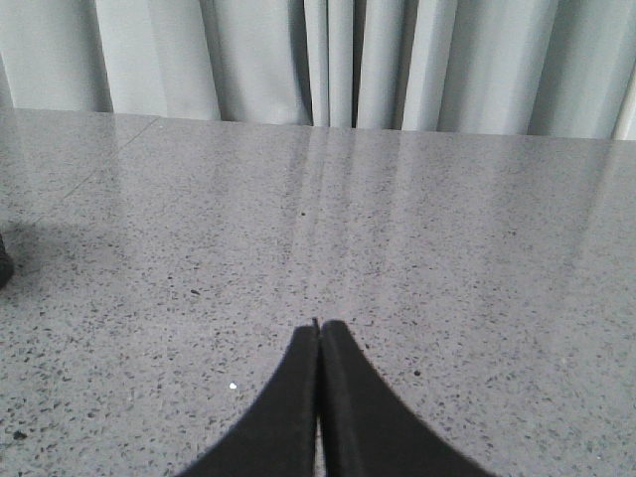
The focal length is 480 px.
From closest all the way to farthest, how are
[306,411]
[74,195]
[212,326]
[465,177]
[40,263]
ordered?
1. [306,411]
2. [212,326]
3. [40,263]
4. [74,195]
5. [465,177]

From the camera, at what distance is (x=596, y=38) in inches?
22.08

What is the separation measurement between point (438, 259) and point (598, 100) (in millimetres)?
407

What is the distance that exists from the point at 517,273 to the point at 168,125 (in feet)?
1.337

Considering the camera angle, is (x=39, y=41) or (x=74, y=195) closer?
(x=74, y=195)

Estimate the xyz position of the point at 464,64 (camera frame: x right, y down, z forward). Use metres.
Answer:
(0.178, -0.204, 0.610)

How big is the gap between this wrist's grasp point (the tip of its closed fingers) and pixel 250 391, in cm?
10.4

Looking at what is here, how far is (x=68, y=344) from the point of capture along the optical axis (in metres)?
0.228

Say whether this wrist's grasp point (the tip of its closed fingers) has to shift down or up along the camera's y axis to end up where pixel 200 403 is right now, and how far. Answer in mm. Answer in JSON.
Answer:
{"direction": "down", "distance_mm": 40}

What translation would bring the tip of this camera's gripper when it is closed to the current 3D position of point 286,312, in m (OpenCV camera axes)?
(-0.019, 0.013, 0.141)

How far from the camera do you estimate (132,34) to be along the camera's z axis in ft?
1.832

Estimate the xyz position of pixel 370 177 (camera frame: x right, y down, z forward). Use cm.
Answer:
(4.5, -4.7, 44.7)

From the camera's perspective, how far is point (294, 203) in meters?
0.388

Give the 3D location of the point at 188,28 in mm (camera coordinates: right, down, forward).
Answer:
(-152, -228, 558)

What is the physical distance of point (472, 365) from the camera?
0.230 meters

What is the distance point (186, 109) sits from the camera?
597 millimetres

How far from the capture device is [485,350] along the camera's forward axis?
240 mm

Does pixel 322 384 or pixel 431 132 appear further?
pixel 431 132

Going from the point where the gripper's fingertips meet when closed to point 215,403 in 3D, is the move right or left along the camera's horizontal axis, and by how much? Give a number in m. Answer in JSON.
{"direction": "left", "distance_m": 0.045}

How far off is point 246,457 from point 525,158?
520mm

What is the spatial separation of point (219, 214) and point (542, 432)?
9.85 inches

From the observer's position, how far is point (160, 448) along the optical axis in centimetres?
18.2

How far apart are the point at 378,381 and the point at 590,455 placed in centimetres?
15.1

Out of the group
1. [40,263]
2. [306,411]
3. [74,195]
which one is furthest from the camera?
[74,195]

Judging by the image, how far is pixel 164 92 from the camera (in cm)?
58.7

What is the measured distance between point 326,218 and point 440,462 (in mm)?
305

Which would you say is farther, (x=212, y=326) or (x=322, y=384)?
(x=212, y=326)
